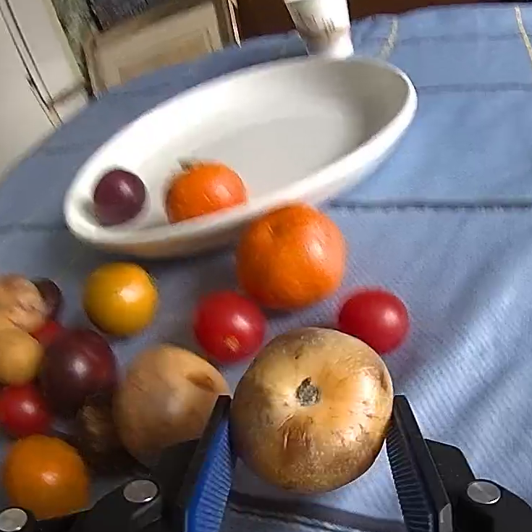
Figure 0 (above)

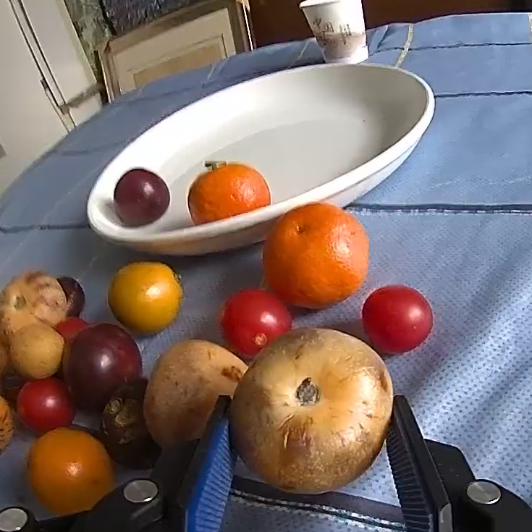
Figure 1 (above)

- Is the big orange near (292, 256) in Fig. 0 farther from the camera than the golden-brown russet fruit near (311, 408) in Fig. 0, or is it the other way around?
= big orange
